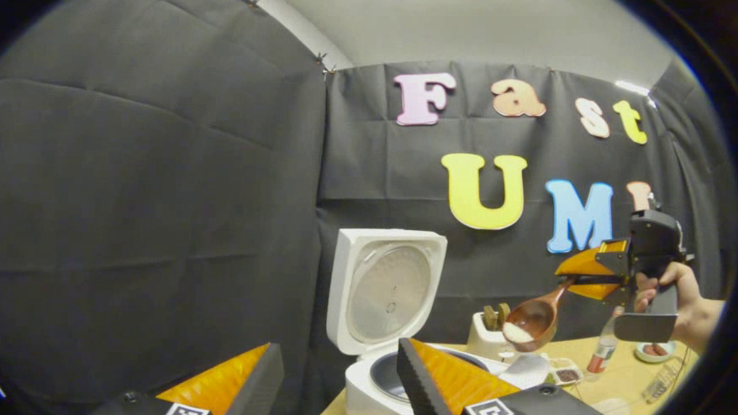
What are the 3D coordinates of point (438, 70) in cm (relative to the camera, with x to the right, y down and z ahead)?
(37.6, -80.4, 119.5)

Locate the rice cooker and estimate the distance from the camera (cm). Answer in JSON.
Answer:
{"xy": [387, 392], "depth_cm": 31.7}

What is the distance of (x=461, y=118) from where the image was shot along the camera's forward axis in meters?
1.099

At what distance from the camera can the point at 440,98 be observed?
45.07 inches

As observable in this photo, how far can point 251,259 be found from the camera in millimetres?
789

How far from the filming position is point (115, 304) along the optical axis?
0.351 meters

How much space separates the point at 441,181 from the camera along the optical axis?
41.29 inches

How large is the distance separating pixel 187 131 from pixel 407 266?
0.666 m

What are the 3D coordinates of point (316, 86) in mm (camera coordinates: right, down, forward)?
(-247, -710, 1224)

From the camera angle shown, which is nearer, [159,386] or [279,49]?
[159,386]

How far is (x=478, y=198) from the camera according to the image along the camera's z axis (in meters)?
0.994

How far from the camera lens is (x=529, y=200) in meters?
0.950

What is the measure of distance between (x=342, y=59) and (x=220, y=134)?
2.787 m

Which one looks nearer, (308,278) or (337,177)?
(308,278)

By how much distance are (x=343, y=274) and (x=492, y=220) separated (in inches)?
30.31

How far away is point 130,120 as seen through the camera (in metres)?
0.401

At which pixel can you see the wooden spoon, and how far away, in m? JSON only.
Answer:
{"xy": [532, 323], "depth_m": 0.271}

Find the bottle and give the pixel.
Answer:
(601, 352)

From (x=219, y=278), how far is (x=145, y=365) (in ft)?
1.230

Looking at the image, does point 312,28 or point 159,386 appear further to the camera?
point 312,28
